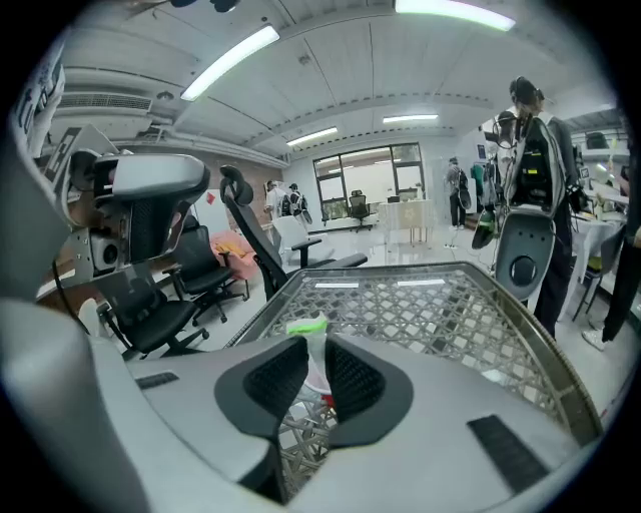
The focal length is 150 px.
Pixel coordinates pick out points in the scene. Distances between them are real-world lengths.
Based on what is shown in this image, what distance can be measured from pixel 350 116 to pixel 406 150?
1971 mm

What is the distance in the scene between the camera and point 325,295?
1.285ft

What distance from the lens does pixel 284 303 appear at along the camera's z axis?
38.4cm

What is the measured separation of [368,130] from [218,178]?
3732 mm

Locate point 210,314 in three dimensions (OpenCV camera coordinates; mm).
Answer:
(-1228, 656, 1389)

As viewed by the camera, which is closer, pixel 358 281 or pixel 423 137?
pixel 358 281

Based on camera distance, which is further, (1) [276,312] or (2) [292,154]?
(2) [292,154]

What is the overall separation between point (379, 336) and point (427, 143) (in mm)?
5016

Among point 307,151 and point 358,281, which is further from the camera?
point 307,151

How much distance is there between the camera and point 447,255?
165.7cm

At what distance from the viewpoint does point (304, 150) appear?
388.9 cm

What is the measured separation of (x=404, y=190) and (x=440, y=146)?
1.66 metres

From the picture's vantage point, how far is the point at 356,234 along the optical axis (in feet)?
11.46

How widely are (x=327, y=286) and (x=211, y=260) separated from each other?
1.69 m

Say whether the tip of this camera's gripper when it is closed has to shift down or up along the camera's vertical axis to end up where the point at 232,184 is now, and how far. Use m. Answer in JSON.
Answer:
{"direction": "up", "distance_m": 0.387}

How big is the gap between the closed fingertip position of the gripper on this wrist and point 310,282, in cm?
36.5

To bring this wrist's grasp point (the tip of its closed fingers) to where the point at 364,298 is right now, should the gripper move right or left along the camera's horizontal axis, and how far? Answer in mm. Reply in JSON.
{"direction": "right", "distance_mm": 109}

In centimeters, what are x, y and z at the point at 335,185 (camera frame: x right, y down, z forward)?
(38.6, -200.6, 414.1)

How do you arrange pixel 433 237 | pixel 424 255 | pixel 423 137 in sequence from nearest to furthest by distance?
1. pixel 424 255
2. pixel 433 237
3. pixel 423 137

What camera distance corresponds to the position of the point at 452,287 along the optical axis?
0.971 ft

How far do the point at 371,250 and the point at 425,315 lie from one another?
2205mm

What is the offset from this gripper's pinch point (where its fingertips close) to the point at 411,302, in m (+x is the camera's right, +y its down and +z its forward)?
(0.204, 0.051, 0.190)

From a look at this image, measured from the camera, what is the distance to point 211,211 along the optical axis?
5.951ft

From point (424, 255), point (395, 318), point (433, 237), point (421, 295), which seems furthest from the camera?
point (433, 237)

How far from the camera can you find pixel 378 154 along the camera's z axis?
3.64m

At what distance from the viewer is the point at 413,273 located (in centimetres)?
39.1

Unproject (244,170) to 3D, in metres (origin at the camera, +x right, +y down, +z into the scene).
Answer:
(-1.784, -1.956, 3.020)
